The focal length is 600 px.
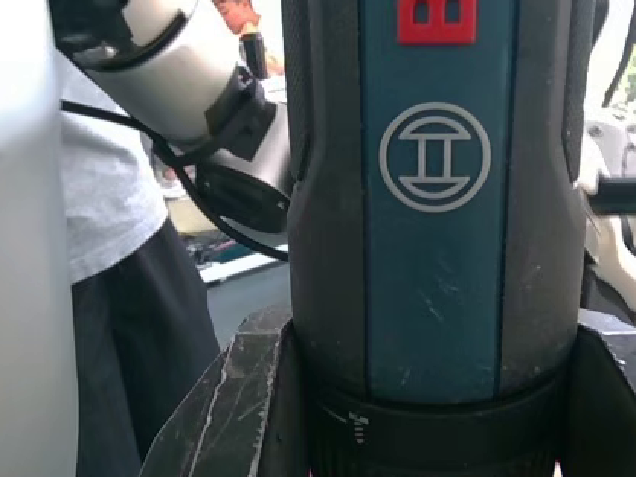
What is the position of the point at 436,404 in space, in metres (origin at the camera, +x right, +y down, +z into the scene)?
(0.014, 0.020, 0.071)

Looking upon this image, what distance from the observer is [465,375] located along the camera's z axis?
69 mm

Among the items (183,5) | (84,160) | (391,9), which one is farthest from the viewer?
(84,160)

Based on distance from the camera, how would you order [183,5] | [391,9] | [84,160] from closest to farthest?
[391,9]
[183,5]
[84,160]

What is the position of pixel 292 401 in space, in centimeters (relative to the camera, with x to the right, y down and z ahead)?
(-0.3, 2.0, 7.6)

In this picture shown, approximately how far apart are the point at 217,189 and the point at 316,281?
0.25 meters

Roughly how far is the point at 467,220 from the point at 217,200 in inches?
10.37

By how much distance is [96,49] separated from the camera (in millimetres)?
258

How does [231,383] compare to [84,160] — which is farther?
[84,160]

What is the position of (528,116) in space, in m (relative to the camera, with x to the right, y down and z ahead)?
(0.023, -0.013, 0.063)

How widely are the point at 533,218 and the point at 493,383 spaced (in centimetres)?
2.0

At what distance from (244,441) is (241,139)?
0.836 ft

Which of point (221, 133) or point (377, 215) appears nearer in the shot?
point (377, 215)

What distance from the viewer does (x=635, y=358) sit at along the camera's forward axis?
6.8cm

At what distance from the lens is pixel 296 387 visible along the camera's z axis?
0.08 metres

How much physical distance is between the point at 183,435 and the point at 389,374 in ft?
0.08

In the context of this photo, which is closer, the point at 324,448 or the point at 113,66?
the point at 324,448

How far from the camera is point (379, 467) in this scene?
0.08 metres

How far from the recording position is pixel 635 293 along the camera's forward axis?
200 millimetres

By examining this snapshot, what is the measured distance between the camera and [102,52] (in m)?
0.26

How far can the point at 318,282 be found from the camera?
0.07 meters

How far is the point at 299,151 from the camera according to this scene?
73 mm

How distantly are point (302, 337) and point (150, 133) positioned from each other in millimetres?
250
